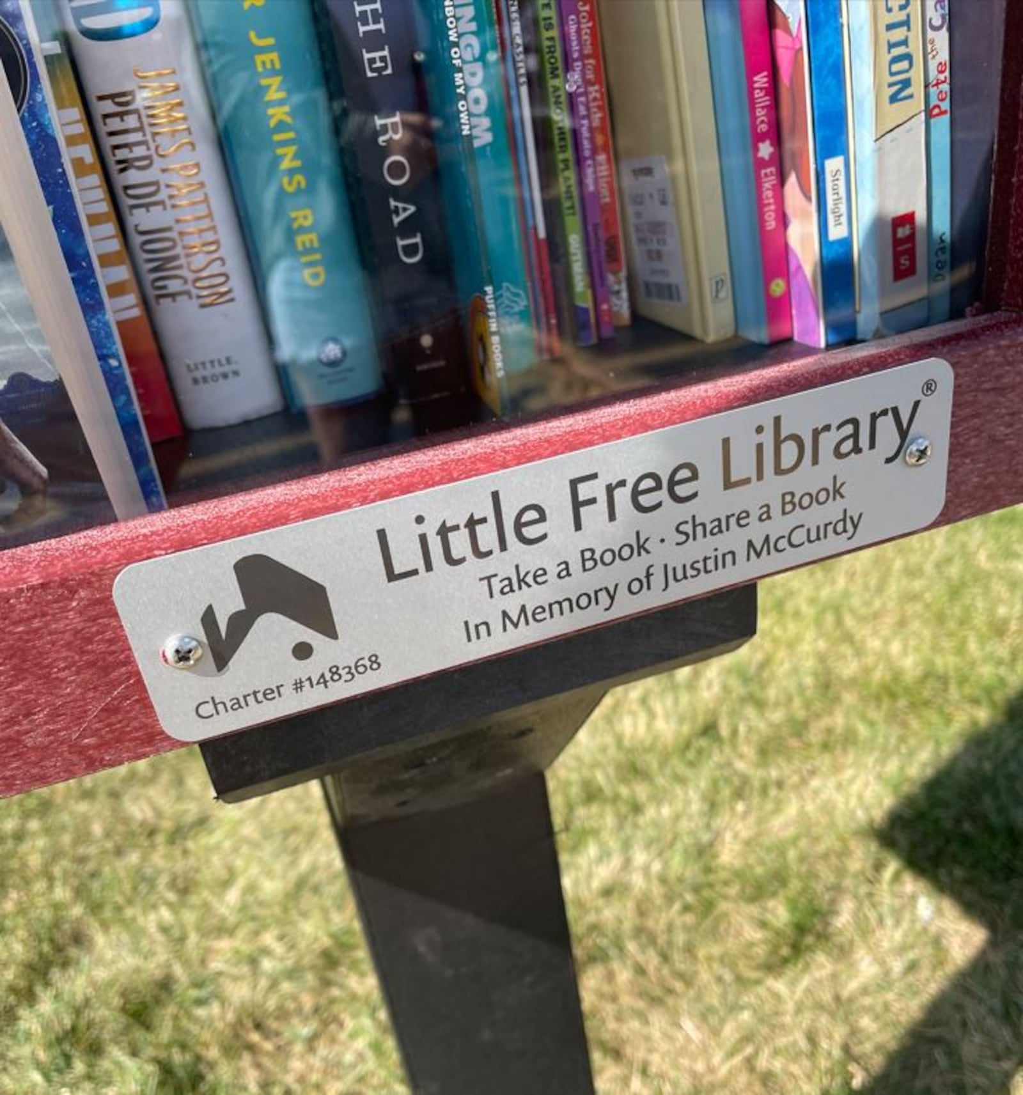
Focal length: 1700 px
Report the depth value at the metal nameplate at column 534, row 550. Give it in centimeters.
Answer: 46.8cm.
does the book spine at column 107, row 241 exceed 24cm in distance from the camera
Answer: Yes.
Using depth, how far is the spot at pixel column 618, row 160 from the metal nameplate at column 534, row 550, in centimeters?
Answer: 15.5cm.
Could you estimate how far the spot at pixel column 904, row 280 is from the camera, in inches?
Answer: 21.1in.
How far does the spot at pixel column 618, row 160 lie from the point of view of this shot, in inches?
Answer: 21.8in.
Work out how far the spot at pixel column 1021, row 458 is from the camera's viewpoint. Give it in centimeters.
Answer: 52.0cm.
